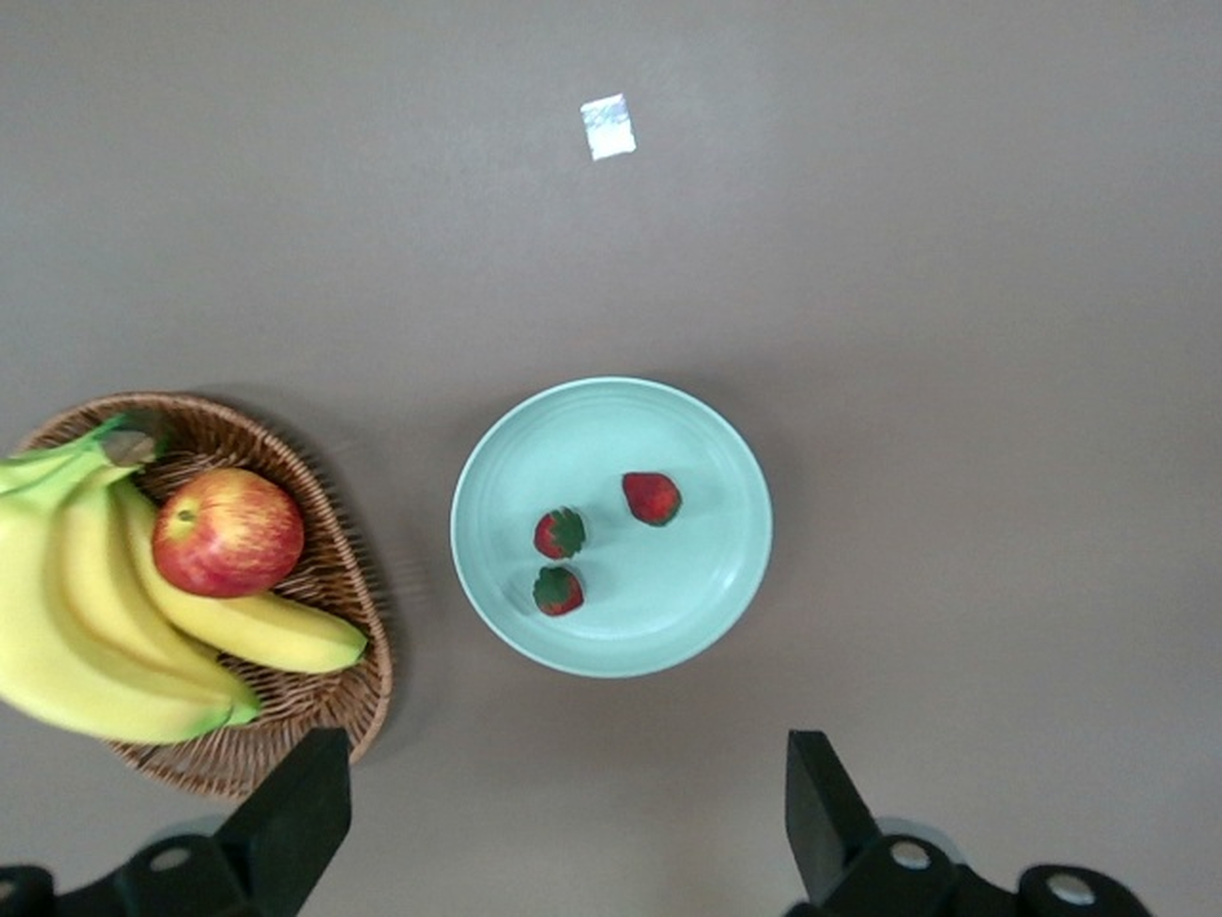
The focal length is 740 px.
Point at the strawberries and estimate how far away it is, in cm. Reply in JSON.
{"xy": [558, 591], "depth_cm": 46.1}
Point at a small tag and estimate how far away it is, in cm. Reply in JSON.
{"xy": [610, 128], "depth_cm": 41.5}
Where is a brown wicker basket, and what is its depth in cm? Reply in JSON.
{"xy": [289, 459], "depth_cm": 42.5}
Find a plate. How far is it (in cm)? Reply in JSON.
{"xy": [573, 446], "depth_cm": 46.0}
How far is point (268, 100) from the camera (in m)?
0.41
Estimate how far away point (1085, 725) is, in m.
0.54
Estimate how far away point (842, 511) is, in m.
0.48
